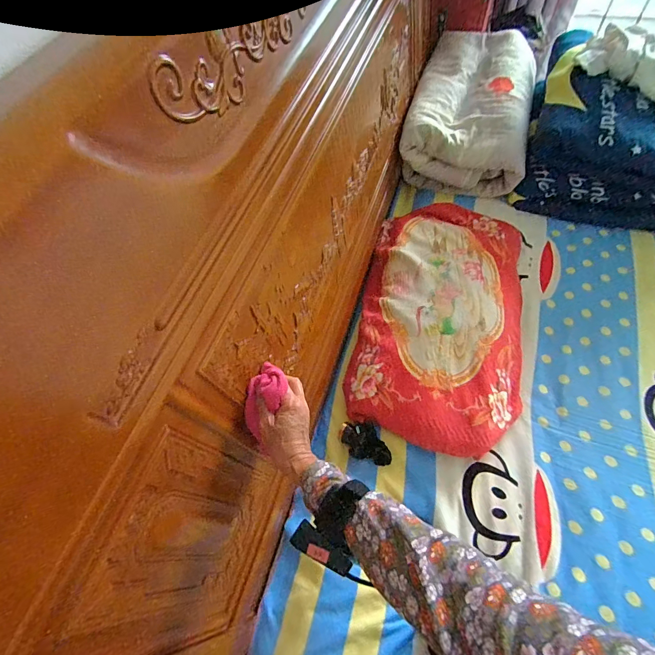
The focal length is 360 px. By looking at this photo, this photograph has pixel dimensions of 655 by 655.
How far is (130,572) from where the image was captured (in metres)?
0.345

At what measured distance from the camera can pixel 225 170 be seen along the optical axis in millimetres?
367

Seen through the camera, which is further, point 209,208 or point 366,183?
point 366,183

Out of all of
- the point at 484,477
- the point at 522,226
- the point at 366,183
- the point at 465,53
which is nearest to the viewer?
the point at 484,477

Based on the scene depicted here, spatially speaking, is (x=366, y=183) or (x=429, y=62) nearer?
(x=366, y=183)

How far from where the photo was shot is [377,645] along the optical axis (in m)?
0.602

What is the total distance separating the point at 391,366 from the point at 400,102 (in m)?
0.711

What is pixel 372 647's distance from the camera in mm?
603

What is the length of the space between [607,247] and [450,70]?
2.254 feet

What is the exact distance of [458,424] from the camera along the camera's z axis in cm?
72.9

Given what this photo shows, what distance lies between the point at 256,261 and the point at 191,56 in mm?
210

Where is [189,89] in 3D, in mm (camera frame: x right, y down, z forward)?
(-117, -202, 308)

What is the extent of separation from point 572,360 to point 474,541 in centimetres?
46.7

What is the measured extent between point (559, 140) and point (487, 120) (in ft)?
0.666

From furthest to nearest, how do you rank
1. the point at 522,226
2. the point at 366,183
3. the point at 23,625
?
1. the point at 522,226
2. the point at 366,183
3. the point at 23,625

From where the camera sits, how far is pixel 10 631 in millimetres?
245

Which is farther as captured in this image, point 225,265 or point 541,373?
point 541,373

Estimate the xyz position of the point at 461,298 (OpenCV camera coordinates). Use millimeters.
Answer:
(305, -67, 829)

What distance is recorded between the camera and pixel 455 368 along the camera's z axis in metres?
0.767

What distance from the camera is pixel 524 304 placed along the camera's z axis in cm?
90.2

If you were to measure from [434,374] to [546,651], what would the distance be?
0.562m

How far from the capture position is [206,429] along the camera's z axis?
0.421m

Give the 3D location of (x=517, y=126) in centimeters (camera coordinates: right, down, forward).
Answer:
(51.2, -54.2, 97.9)
